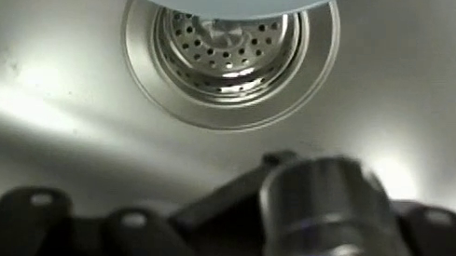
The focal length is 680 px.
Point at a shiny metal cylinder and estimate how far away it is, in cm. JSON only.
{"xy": [333, 234], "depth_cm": 10.7}
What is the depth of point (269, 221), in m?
0.12
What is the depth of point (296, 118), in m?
0.42
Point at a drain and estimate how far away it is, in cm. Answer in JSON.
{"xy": [229, 73], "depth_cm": 40.8}
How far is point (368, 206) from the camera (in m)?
0.11
